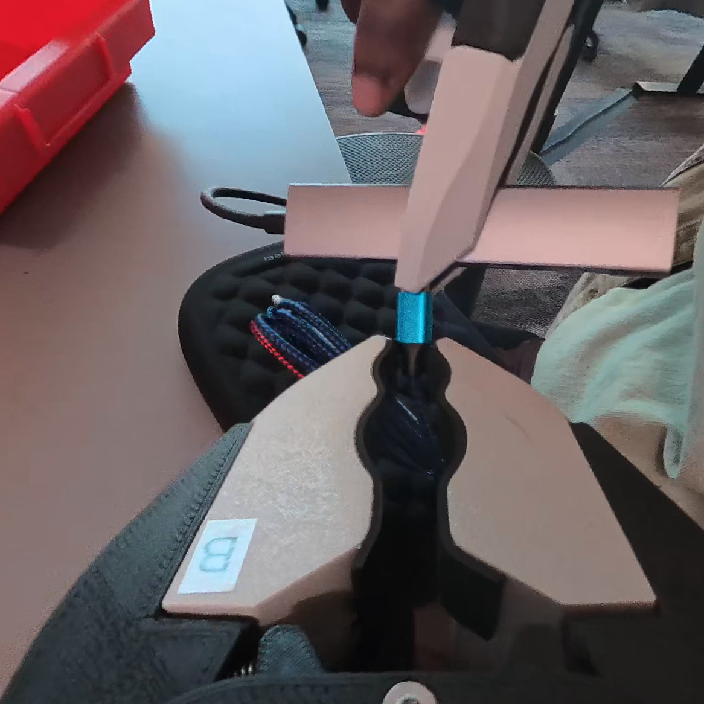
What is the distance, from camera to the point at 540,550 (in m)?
0.069

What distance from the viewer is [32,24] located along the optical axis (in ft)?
1.151

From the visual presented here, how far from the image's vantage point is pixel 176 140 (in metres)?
0.329

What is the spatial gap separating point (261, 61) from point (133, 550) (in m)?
0.411

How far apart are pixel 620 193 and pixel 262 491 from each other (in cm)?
11.0

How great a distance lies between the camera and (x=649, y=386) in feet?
0.766

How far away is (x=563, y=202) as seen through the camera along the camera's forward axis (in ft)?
0.398

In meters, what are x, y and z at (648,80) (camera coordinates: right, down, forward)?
(1.443, -1.296, 2.232)

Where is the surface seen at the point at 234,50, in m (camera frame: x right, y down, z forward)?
(-0.084, -0.230, 0.405)

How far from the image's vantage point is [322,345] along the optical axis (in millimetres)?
198

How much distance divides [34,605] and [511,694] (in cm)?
17.8

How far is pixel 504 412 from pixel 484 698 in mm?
63

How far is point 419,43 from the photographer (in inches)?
4.65

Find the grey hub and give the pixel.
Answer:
(576, 229)

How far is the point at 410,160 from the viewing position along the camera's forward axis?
41.8 cm
